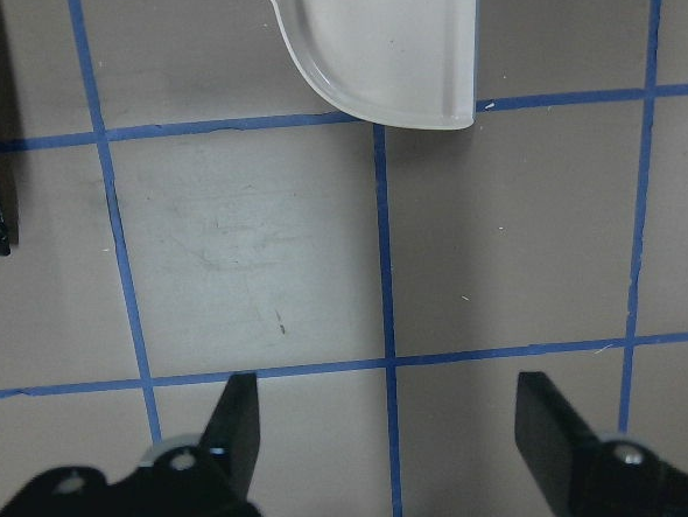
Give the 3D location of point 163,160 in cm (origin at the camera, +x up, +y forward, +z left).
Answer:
(8.6, 47.8, 15.7)

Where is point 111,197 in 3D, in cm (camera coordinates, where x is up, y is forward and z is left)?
(5.4, 48.5, 20.6)

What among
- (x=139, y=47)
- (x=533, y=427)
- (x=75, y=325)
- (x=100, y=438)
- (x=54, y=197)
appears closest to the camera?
(x=533, y=427)

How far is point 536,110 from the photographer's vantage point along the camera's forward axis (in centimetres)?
47.6

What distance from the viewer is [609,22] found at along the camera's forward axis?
0.457 meters

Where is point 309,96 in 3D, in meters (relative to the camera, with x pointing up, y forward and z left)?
(0.139, 0.467, 0.029)

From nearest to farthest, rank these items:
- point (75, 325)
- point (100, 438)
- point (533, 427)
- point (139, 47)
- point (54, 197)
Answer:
1. point (533, 427)
2. point (139, 47)
3. point (54, 197)
4. point (75, 325)
5. point (100, 438)

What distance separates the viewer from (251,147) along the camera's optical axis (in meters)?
0.477

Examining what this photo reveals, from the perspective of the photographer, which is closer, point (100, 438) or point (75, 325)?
point (75, 325)

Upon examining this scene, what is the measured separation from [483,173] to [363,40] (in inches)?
6.15

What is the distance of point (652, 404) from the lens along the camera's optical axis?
0.561 metres

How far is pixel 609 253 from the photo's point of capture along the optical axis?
0.513m

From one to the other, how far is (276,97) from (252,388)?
0.371 m

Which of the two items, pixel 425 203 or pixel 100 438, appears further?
pixel 100 438

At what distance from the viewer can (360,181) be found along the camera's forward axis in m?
0.489

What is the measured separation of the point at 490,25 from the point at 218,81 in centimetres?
23.4

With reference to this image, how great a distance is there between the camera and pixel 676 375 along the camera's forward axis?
55.2cm

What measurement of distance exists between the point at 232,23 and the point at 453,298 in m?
0.312

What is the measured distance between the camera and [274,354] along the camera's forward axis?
0.533 metres

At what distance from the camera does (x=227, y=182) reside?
485 millimetres

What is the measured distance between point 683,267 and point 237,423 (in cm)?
53.4

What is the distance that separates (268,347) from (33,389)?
0.235 metres
